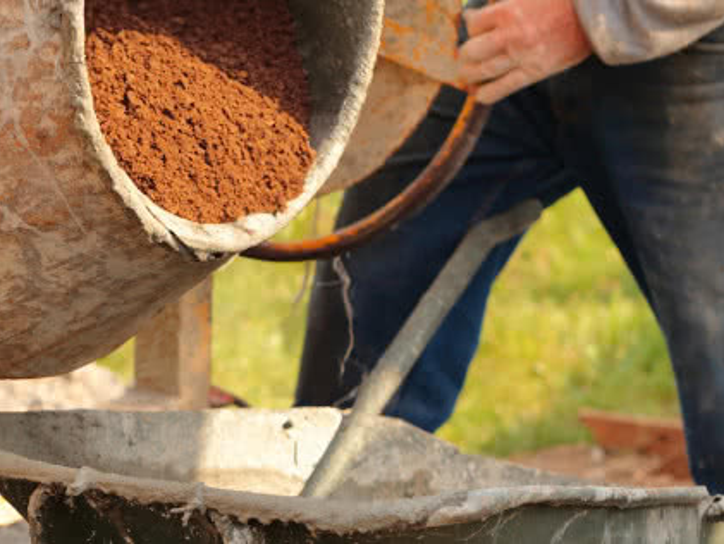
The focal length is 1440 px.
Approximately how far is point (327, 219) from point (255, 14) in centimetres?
120

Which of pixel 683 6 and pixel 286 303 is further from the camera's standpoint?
pixel 286 303

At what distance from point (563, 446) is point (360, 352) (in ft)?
5.20

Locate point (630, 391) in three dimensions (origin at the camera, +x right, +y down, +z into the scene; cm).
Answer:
(86, 38, 464)

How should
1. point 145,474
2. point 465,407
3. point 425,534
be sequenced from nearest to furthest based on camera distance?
point 425,534 < point 145,474 < point 465,407

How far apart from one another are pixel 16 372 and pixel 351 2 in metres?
0.63

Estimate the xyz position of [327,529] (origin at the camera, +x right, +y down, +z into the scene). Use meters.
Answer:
(-0.03, 0.25, 1.38)

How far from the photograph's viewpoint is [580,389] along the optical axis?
15.3 feet

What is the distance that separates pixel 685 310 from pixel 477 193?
49cm

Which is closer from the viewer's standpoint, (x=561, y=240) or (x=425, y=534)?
(x=425, y=534)

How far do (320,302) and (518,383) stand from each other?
198 centimetres

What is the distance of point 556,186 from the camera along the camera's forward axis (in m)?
2.64

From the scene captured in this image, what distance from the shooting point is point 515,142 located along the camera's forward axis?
257cm

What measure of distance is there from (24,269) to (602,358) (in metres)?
3.52

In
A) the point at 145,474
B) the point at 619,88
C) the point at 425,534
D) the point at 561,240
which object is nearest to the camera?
the point at 425,534

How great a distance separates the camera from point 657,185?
2.29 metres

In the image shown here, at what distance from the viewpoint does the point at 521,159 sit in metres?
2.59

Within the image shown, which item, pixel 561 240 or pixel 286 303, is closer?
pixel 286 303

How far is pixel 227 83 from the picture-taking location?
1.78 m

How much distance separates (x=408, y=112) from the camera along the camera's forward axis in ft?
7.68

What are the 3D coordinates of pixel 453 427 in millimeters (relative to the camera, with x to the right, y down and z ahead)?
(266, 455, 4233)

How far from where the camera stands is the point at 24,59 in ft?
4.79

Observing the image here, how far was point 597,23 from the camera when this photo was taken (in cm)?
213
